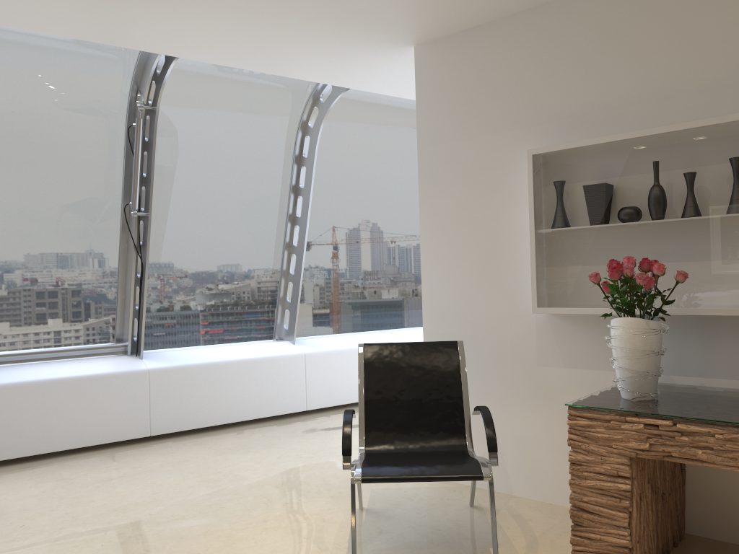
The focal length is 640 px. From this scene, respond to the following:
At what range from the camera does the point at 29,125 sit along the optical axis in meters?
4.97

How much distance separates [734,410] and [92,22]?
3910mm

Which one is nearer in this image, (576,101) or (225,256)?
(576,101)

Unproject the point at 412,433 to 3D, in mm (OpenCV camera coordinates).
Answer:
(237, 864, 3538)

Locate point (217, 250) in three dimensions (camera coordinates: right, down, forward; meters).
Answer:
(-1.46, -0.25, 6.14)

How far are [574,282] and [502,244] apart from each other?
1.96 ft

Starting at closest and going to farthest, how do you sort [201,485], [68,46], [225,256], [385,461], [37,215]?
[385,461]
[201,485]
[68,46]
[37,215]
[225,256]

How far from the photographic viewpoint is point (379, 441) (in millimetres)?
3524

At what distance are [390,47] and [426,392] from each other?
2318 mm

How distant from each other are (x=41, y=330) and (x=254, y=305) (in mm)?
1956

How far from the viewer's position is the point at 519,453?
3.85 m

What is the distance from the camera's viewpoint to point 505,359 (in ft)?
12.8

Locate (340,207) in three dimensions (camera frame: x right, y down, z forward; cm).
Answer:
(-30, -74, 682)

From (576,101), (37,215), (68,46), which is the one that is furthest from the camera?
(37,215)

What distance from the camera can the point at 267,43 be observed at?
4.19m

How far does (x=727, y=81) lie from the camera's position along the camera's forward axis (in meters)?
3.09

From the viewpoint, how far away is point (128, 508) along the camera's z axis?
152 inches

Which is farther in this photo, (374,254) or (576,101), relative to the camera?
(374,254)

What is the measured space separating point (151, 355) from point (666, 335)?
4.30 metres

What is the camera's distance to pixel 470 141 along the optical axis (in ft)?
13.3

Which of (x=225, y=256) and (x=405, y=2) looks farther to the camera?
(x=225, y=256)

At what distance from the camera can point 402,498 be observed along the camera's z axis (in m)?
3.88

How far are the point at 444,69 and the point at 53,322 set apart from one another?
12.6ft
